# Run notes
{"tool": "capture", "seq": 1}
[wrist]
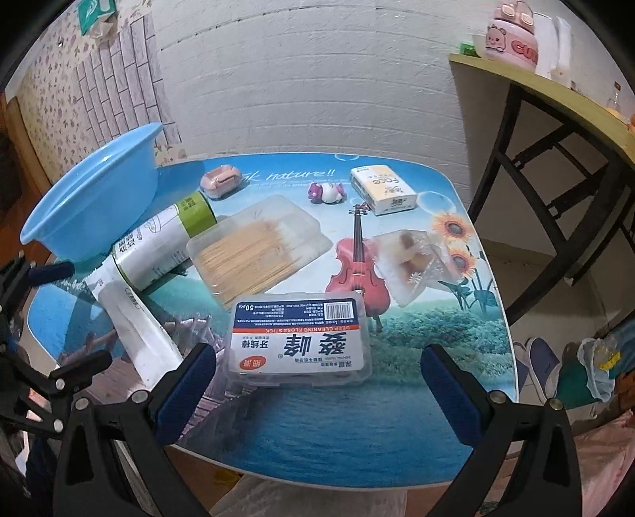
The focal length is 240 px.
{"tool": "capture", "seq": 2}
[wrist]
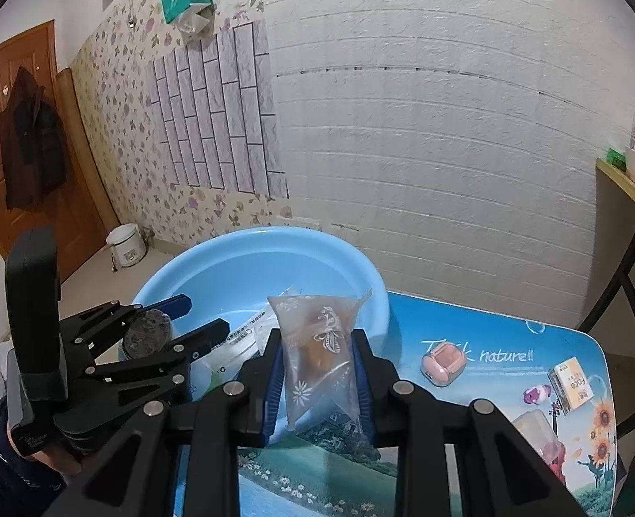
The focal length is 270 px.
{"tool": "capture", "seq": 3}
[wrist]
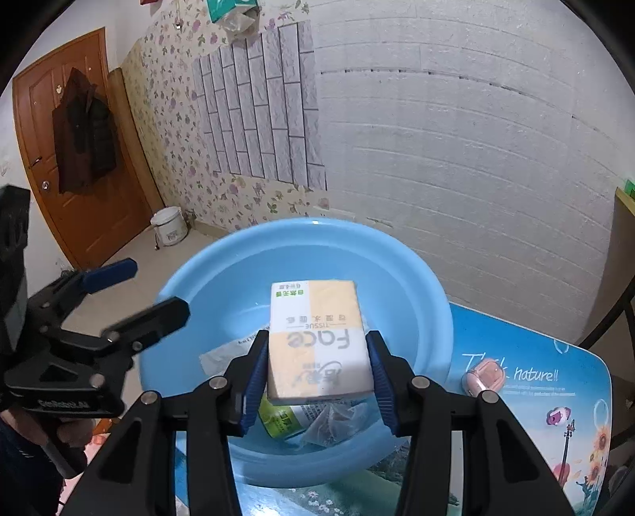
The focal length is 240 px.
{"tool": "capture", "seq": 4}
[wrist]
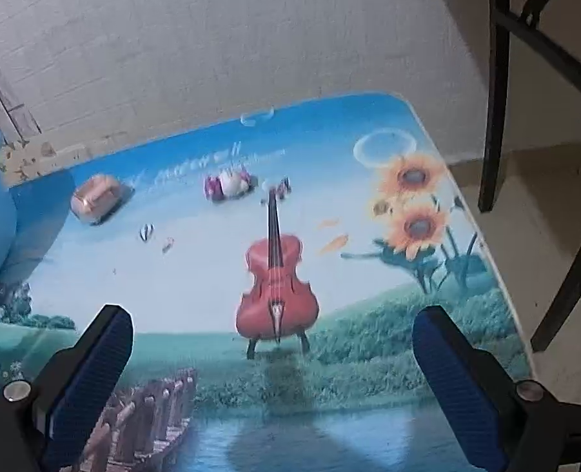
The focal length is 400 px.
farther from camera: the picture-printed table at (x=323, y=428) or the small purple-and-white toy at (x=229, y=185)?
The small purple-and-white toy.

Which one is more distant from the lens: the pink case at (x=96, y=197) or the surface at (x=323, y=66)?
The surface at (x=323, y=66).

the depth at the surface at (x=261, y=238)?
10 inches.

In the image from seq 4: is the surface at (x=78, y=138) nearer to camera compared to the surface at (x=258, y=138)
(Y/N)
N.

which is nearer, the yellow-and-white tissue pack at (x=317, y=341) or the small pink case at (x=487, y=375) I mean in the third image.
The yellow-and-white tissue pack.

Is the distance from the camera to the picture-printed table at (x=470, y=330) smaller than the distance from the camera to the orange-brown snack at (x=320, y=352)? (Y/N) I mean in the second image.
N.

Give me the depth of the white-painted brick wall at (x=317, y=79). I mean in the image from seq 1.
21 inches.

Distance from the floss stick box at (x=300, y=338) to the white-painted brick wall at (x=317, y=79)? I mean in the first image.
28 inches.

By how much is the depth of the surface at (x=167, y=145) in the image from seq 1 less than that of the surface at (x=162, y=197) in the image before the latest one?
38 inches.

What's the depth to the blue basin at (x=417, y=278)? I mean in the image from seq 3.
8 inches.

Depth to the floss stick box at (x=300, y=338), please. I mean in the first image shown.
5 inches.

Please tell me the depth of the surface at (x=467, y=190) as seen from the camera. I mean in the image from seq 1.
28 inches.

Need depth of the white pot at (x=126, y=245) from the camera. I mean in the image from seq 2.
54 inches.

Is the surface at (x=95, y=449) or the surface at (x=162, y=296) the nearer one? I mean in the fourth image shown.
The surface at (x=95, y=449).

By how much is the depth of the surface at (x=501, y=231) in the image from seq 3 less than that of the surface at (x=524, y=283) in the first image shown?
11 inches.

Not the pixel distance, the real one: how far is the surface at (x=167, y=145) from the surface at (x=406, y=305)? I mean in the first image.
41 inches.

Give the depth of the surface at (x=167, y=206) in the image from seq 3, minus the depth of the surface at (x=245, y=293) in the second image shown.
54 inches.

